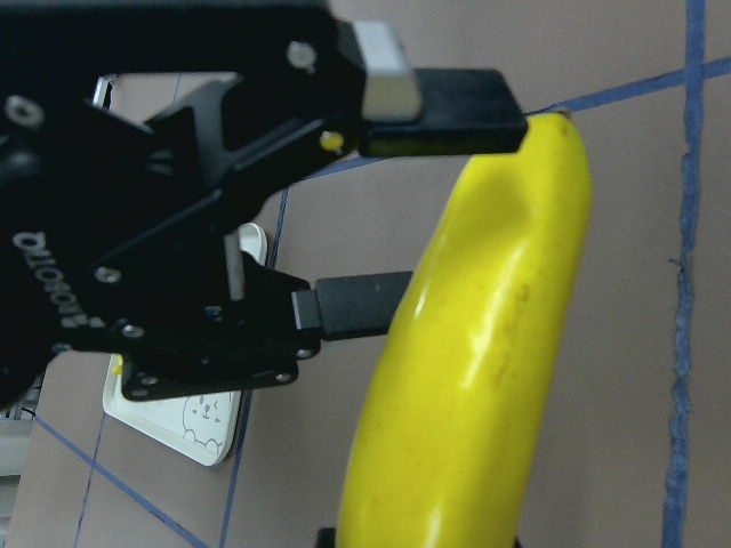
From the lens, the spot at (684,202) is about 288 mm away.
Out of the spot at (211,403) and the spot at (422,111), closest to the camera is the spot at (422,111).
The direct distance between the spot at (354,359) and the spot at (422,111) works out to 352 mm.
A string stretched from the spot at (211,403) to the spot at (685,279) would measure 487 mm.
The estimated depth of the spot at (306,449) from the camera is 467 mm.
